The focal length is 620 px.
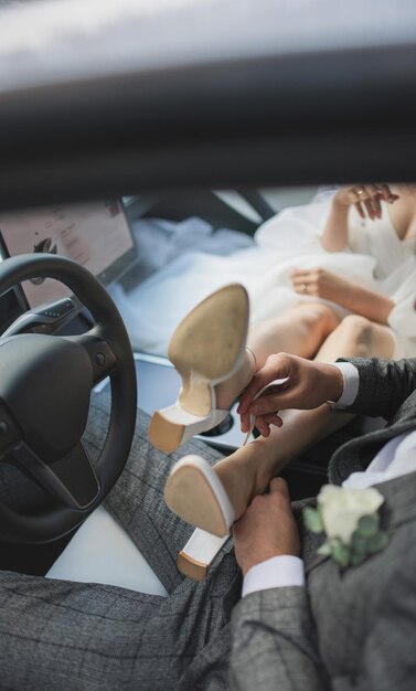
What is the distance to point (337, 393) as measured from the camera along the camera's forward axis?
85 centimetres

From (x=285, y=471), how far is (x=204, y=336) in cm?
40

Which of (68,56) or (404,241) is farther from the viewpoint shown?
(404,241)

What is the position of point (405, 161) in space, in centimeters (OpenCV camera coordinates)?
(6, -6, 20)

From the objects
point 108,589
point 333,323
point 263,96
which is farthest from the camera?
point 333,323

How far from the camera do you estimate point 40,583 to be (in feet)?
2.68

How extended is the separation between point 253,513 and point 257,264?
3.36ft

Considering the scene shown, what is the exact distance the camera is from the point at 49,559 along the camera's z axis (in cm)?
96

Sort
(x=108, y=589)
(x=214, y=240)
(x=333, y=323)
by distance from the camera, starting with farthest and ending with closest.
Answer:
1. (x=214, y=240)
2. (x=333, y=323)
3. (x=108, y=589)

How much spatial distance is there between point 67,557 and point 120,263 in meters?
0.88

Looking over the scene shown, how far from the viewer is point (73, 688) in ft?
2.34

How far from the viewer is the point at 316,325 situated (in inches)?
45.7

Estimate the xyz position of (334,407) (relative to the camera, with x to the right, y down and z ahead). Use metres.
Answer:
(0.18, 0.09, 0.90)

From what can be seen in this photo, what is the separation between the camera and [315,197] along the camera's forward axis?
71.2 inches

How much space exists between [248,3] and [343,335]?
0.93m

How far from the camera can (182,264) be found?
181cm

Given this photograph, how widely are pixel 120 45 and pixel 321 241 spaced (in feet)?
4.48

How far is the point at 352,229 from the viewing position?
1.51 m

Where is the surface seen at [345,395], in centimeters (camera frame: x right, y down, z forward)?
(19, 7, 86)

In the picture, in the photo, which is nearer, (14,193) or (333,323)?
(14,193)

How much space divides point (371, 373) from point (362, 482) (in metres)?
0.24

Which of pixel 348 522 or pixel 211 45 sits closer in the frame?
pixel 211 45

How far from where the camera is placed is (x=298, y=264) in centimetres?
145
